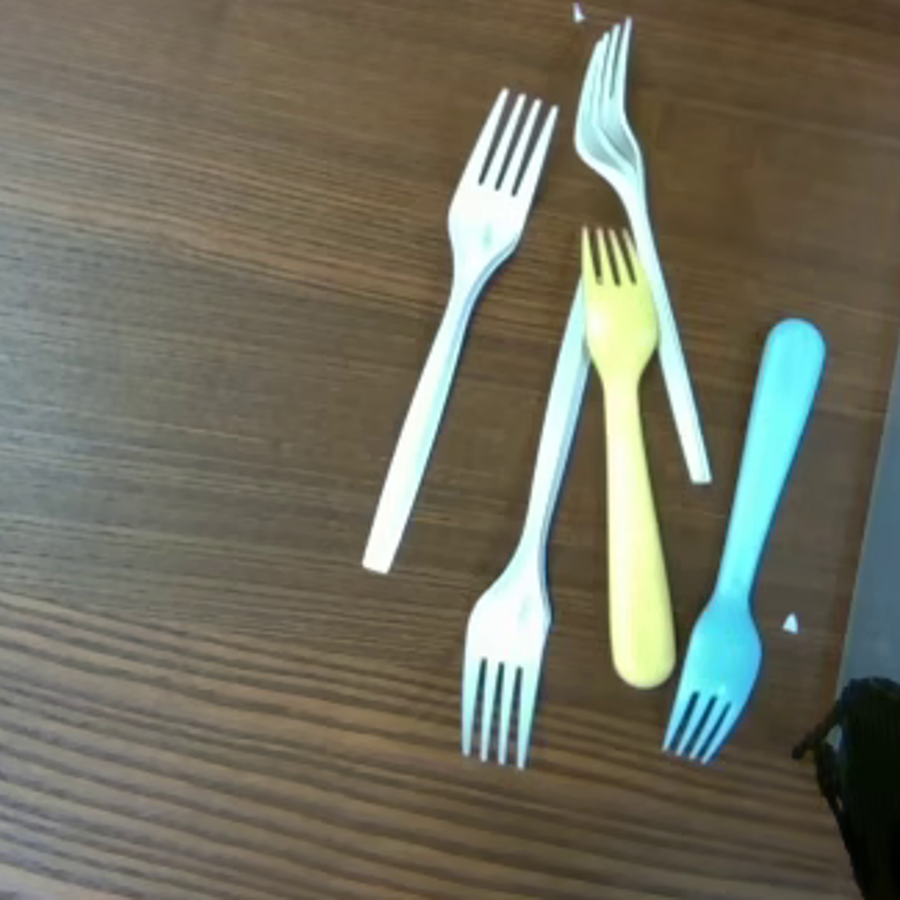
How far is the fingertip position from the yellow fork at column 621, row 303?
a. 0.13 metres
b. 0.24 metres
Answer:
b
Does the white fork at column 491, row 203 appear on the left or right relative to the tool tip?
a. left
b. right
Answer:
b
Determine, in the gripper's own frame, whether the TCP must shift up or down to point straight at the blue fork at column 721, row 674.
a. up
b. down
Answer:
b
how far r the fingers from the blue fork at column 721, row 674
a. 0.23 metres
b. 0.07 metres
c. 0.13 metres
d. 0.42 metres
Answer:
a
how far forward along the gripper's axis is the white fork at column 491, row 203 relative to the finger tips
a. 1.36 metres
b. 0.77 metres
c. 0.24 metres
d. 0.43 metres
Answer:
c
